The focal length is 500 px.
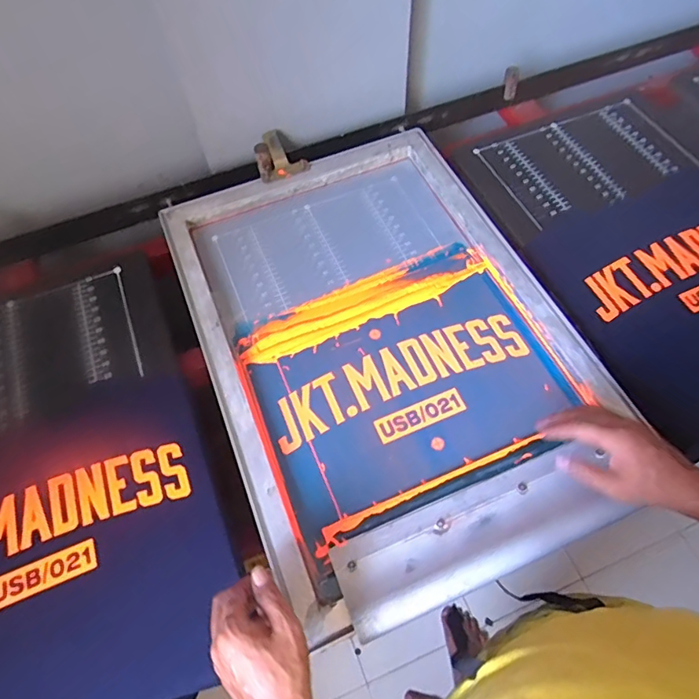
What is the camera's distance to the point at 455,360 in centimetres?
67.0

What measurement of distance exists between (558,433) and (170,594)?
47.3cm

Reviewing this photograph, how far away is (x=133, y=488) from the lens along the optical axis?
606 millimetres

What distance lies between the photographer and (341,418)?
0.64 meters

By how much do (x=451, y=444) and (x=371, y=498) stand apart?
0.12 meters

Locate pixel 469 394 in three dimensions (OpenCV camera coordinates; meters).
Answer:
(0.155, 0.058, 0.645)

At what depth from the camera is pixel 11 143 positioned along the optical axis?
78.1 cm

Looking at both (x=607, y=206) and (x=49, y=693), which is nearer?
(x=49, y=693)

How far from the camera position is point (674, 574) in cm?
115.4

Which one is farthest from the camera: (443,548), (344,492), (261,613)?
(344,492)

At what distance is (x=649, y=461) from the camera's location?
0.47m

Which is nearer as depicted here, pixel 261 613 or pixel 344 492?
pixel 261 613

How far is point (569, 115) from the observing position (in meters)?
0.92

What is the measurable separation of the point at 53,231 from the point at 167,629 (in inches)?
25.09

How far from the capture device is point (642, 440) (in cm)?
47.6

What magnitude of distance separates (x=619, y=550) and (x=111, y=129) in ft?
4.55

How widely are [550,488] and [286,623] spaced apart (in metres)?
0.31

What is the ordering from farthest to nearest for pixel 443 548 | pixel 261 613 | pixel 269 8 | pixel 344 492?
pixel 269 8
pixel 344 492
pixel 443 548
pixel 261 613

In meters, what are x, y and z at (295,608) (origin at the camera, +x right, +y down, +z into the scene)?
(-0.055, 0.265, 0.512)

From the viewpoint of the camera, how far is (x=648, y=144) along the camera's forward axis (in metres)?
0.84

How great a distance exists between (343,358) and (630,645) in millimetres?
445

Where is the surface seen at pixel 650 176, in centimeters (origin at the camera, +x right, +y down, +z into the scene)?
(51.1, -29.4, 84.7)

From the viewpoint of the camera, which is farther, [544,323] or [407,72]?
[407,72]
